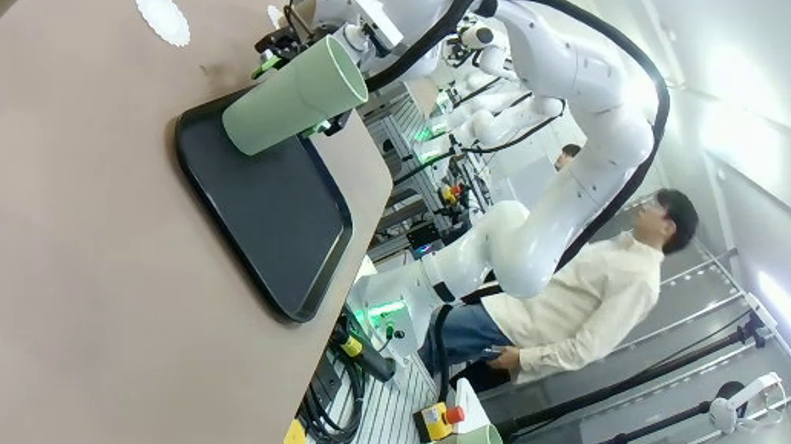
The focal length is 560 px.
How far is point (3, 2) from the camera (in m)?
0.18
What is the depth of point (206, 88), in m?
0.63
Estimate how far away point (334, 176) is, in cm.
89.5
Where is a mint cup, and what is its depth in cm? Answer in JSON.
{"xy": [321, 83], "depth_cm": 55.6}
